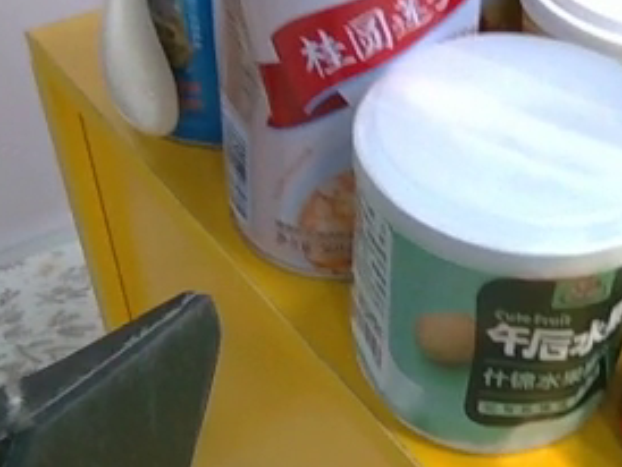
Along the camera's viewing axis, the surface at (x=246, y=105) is 0.210 metres out.
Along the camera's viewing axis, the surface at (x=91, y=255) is 0.399 metres out.
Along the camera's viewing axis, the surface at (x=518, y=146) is 0.166 metres out.
